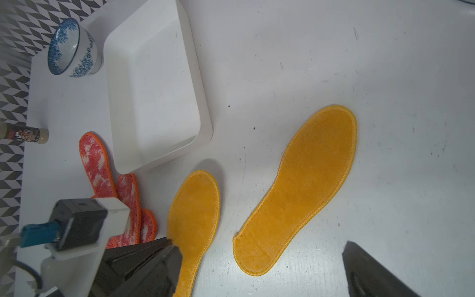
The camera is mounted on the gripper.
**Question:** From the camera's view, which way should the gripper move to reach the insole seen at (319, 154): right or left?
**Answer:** right

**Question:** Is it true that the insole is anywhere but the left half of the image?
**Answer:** yes

